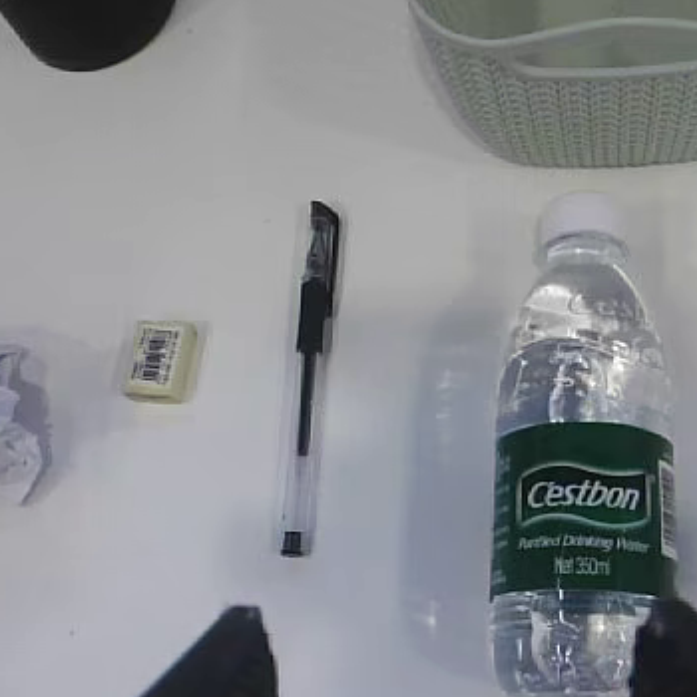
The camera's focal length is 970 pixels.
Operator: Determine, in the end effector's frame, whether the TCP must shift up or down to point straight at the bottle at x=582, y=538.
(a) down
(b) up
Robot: a
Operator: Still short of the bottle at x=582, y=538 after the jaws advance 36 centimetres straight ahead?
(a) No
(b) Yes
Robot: a
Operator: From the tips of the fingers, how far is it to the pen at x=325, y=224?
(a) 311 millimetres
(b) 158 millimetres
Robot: a
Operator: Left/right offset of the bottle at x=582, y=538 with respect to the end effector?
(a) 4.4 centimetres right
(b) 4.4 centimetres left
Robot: a
